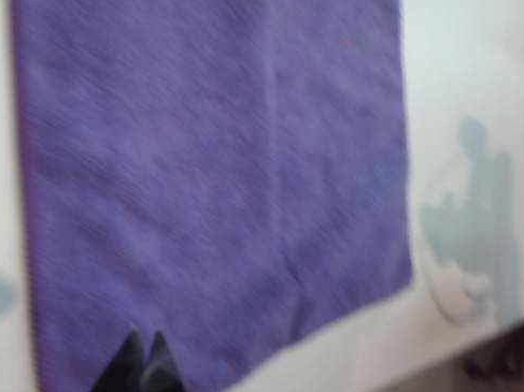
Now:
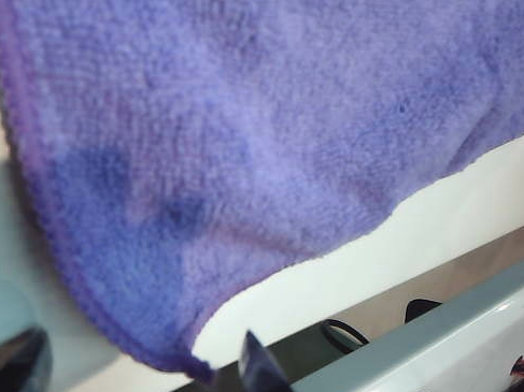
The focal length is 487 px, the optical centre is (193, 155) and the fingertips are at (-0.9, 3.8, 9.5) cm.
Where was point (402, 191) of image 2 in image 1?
[253, 355]
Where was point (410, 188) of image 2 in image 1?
[262, 353]
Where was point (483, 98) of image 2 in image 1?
[293, 295]
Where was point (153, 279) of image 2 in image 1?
out of view
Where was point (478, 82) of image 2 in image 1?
[288, 286]
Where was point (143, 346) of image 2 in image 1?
out of view
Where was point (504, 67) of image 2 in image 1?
[306, 276]
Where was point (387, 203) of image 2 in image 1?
[245, 363]
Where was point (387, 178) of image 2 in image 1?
[241, 347]
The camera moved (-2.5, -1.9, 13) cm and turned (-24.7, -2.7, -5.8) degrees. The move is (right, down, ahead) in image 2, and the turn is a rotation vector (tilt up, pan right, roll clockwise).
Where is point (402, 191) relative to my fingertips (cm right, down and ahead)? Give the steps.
In image 1: (253, 355)
Lens distortion: small
With the camera's turn undone = (253, 355) rotated by (24.7, 2.7, 5.8) degrees = (262, 141)
Parallax in x = 262 − 402 = -140 px
Pixels from centre = 262 − 193 = 69 px
Depth = (focal length × move right − pixels from centre × move ahead) / parallax = (487 × (-2.5) − 69 × 13) / (-140) = (-1217.5 − 897) / (-140) = -2114.5 / (-140) = 15.1 cm
Right of the camera = (x − centre x) × depth / focal length = (402 − 193) × 15.1 / 487 = 6.5 cm
Down from the camera = (y − centre y) × depth / focal length = (191 − 155) × 15.1 / 487 = 1.1 cm
From the fingertips = (right, down, depth) − fingertips = (6.5, 1.1, 15.1) − (-0.9, 3.8, 9.5) = (7.4, -2.7, 5.6) cm
Between the fingers? no
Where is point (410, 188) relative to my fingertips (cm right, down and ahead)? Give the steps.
In image 1: (262, 353)
Lens distortion: small
With the camera's turn undone = (262, 353) rotated by (24.7, 2.7, 5.8) degrees = (271, 141)
Parallax in x = 271 − 410 = -139 px
Pixels from centre = 271 − 193 = 78 px
Depth = (focal length × move right − pixels from centre × move ahead) / parallax = (487 × (-2.5) − 78 × 13) / (-139) = (-1217.5 − 1014) / (-139) = -2231.5 / (-139) = 16.1 cm
Right of the camera = (x − centre x) × depth / focal length = (410 − 193) × 16.1 / 487 = 7.2 cm
Down from the camera = (y − centre y) × depth / focal length = (188 − 155) × 16.1 / 487 = 1.1 cm
From the fingertips = (right, down, depth) − fingertips = (7.2, 1.1, 16.1) − (-0.9, 3.8, 9.5) = (8.1, -2.7, 6.6) cm
Between the fingers? no
